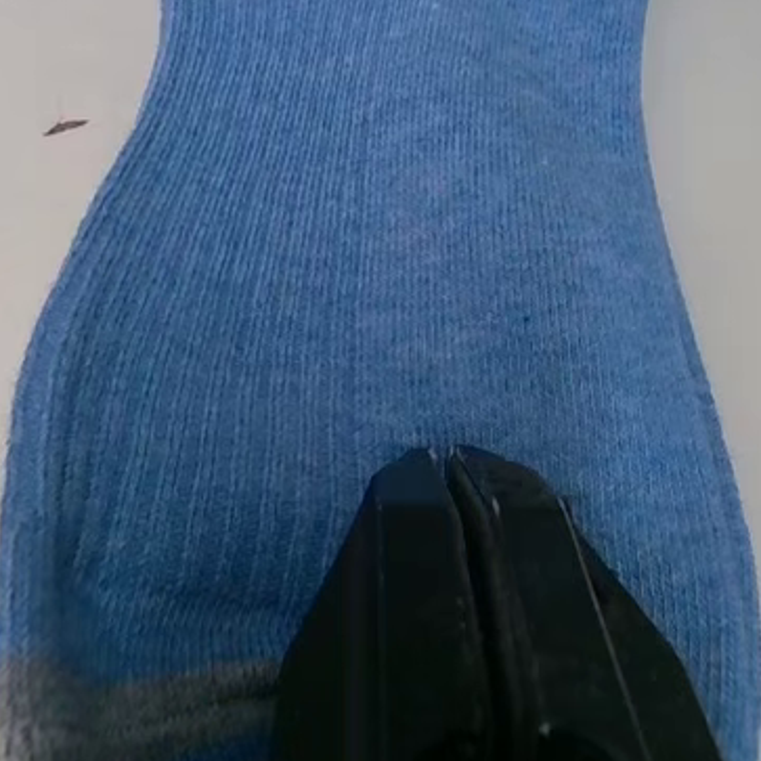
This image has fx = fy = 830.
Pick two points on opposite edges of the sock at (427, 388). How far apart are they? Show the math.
Actual span ≈ 8.1 cm
Edge pixels: (17, 396), (705, 383)
Apparent span = √((705 − 17)² + (396 − 383)²) = 688 px
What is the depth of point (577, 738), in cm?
5.6
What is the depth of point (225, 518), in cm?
8.8
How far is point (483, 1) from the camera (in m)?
0.132
